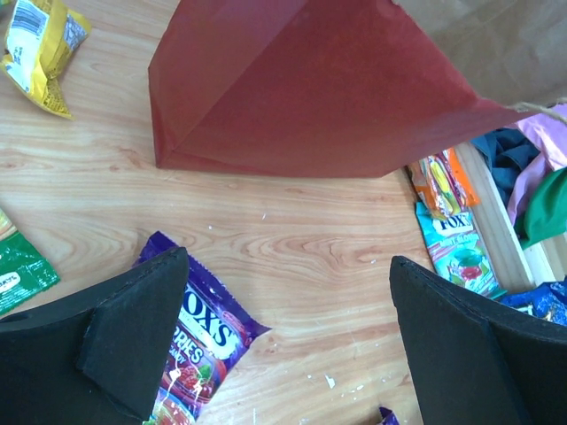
How far is point column 526, row 257 to point column 539, row 391?
A) 30 inches
B) 15 inches
C) 58 inches
Answer: A
Measure how far point column 126, row 228 and point column 344, row 16 are from each other.
A) 10 inches
B) 16 inches
Answer: A
Which is nearest the camera out of point column 126, row 228 and point column 357, row 34?
A) point column 126, row 228
B) point column 357, row 34
Answer: B
Out of point column 539, row 391 and point column 526, row 257, which is closer in?
A) point column 539, row 391
B) point column 526, row 257
Answer: A
How far off is point column 344, row 16 from whoever took this picture?
A) 6 inches
B) 22 inches
C) 11 inches
Answer: A
